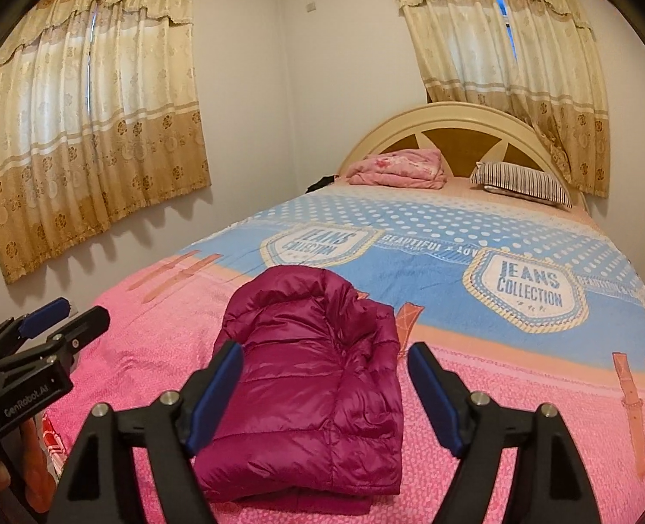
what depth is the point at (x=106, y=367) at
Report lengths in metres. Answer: It's about 0.358 metres away.
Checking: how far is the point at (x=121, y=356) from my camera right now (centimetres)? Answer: The point at (x=121, y=356) sits about 37.9 centimetres away.
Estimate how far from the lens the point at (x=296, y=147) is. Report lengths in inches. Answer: 90.4 inches.
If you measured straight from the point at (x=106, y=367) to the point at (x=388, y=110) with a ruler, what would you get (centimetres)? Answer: Straight line: 211.2 centimetres.
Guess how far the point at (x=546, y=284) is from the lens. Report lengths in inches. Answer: It's about 17.5 inches away.
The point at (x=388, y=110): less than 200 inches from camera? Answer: yes
